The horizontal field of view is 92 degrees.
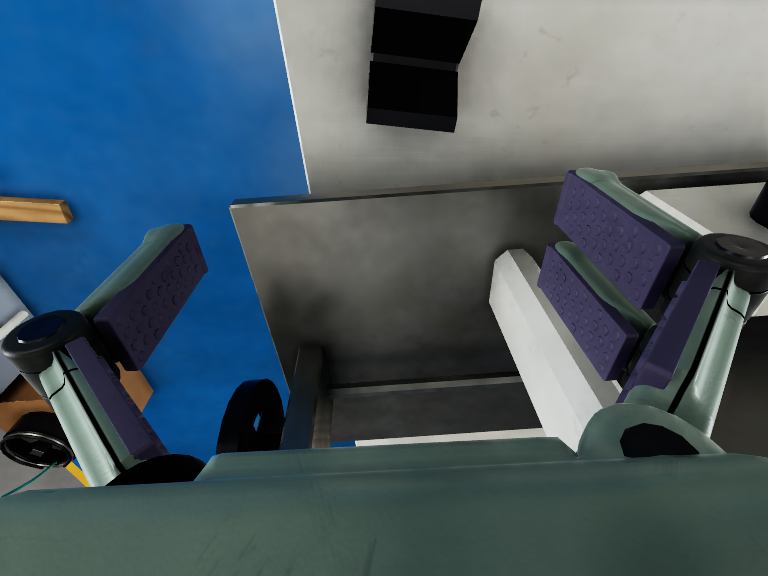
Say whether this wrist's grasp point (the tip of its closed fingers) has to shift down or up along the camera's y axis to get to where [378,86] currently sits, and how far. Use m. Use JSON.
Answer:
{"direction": "up", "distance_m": 0.094}

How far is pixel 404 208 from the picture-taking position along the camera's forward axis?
0.23 meters

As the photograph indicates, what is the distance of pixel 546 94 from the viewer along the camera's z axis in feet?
0.80

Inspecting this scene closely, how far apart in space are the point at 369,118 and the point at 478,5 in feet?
0.24

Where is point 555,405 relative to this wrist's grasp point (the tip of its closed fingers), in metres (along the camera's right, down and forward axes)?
(0.081, 0.070, 0.040)

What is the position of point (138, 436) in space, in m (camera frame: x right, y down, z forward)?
(-0.040, 0.024, 0.060)

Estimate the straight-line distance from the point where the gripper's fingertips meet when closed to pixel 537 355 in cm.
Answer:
11.0

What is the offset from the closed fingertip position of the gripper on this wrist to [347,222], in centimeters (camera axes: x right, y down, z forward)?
(-2.0, -2.4, 10.5)

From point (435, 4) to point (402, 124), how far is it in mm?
55

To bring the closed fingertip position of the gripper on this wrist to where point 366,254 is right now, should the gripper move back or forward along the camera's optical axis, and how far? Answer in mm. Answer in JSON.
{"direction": "forward", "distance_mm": 119}

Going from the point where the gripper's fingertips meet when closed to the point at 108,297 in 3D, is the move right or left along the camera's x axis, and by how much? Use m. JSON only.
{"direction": "left", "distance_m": 0.065}

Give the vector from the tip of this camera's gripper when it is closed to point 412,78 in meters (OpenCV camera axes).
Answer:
(0.018, -0.100, 0.079)

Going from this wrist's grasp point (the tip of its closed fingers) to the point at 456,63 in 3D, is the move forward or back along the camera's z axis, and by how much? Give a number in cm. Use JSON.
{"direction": "forward", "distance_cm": 8.0}

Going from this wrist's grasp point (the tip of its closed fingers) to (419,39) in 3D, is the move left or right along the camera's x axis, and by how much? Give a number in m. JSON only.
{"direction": "right", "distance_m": 0.021}

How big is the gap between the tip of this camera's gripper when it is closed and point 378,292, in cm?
14.0

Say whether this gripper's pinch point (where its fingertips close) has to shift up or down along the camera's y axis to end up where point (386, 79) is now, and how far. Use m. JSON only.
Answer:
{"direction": "up", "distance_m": 0.098}

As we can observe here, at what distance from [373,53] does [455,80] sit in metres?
0.05

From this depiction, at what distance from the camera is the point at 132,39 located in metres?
0.98

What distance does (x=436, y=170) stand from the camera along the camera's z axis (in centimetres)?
27.0

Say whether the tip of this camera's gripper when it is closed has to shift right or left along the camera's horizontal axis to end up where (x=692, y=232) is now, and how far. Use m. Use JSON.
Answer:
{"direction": "right", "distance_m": 0.071}
